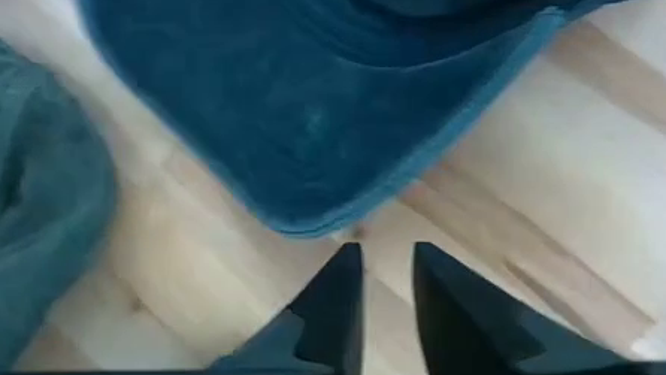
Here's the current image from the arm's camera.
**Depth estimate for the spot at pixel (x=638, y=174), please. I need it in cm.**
The spot at pixel (x=638, y=174) sits about 18.1 cm away.

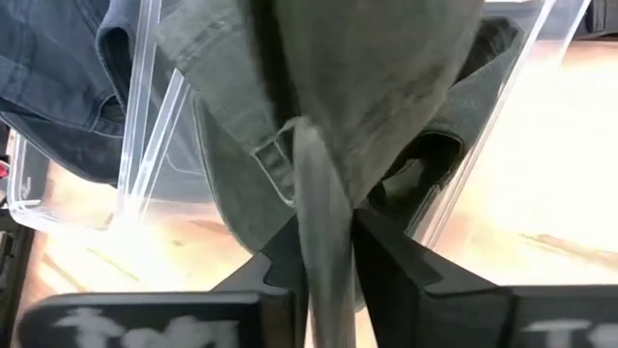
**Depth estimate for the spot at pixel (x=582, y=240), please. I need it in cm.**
The spot at pixel (x=582, y=240) sits about 21.6 cm away.

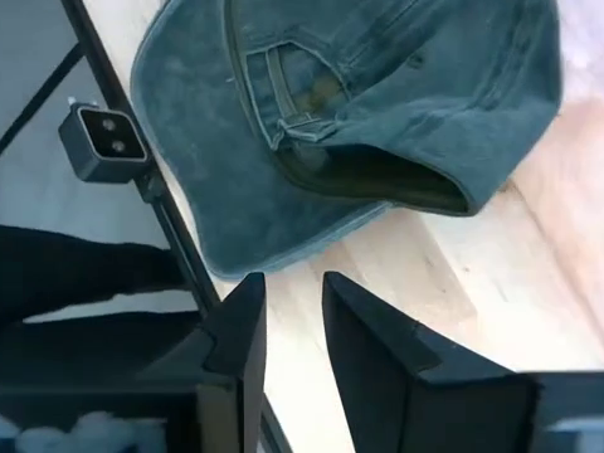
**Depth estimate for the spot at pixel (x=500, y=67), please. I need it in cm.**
The spot at pixel (x=500, y=67) sits about 19.7 cm away.

